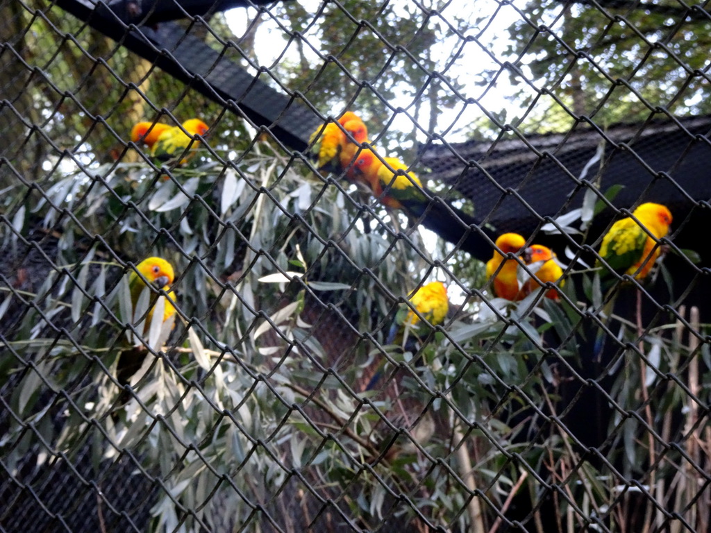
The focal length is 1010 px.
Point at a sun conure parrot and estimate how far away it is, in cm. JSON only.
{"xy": [630, 255], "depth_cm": 165.0}
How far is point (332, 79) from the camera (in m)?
1.751
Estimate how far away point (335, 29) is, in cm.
168.7
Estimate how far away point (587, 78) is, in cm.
161.5
